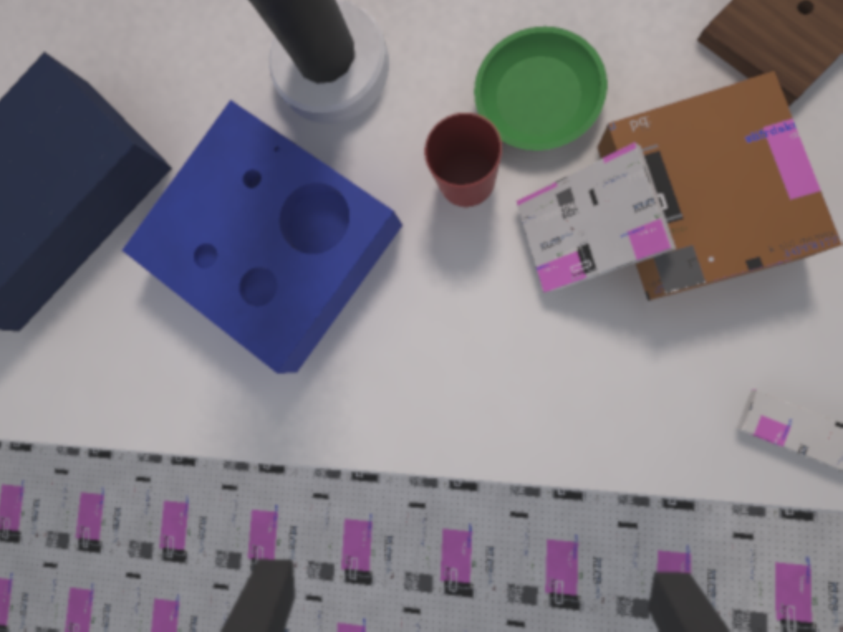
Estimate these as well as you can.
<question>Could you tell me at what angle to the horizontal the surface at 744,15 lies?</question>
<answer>Approx. 0 degrees.</answer>
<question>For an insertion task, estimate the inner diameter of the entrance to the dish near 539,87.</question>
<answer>Approx. 8.3 cm.</answer>
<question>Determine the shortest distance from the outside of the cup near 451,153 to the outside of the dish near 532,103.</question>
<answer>Approx. 1.1 cm.</answer>
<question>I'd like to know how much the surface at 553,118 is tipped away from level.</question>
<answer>Approx. 0 degrees.</answer>
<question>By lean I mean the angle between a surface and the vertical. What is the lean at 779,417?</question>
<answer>Approx. 90 degrees.</answer>
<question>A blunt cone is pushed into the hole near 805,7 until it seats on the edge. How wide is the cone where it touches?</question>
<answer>Approx. 1.0 cm.</answer>
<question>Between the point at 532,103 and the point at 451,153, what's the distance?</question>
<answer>Approx. 6.9 cm.</answer>
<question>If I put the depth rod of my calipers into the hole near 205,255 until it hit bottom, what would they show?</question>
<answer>Approx. 0.7 cm.</answer>
